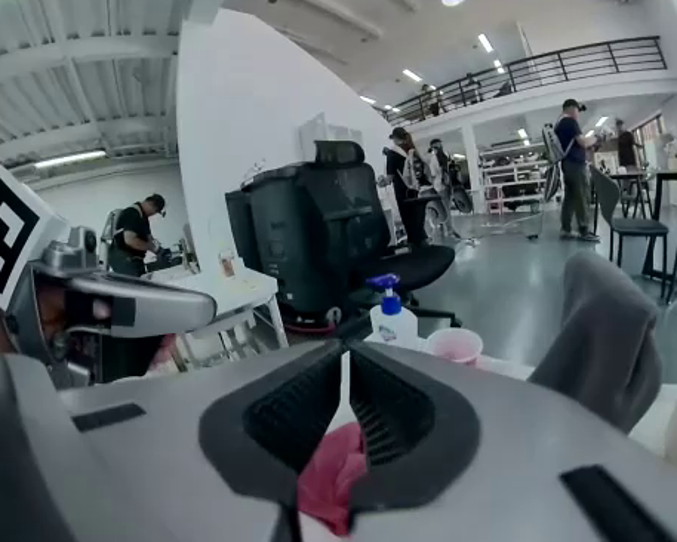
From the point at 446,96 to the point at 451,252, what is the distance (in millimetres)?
6375

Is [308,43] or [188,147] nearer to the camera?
[188,147]

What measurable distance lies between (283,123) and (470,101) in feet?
17.109

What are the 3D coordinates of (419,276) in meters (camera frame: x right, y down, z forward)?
(0.327, 0.026, 0.870)

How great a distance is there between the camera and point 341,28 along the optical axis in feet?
13.280

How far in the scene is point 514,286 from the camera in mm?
1390

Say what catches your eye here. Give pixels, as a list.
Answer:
- grey towel [600,341]

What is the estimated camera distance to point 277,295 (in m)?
1.494

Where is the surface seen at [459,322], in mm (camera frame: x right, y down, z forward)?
(656, 295, 1130)

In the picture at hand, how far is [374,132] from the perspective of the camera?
11.073 feet

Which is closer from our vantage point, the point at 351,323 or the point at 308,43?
the point at 351,323

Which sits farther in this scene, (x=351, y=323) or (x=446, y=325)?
(x=351, y=323)

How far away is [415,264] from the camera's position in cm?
99.2

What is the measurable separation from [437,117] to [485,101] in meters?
1.305

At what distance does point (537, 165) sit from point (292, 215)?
5639 mm

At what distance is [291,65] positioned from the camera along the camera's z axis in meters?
2.262

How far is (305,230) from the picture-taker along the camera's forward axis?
4.031ft

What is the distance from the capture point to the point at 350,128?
303.4 cm
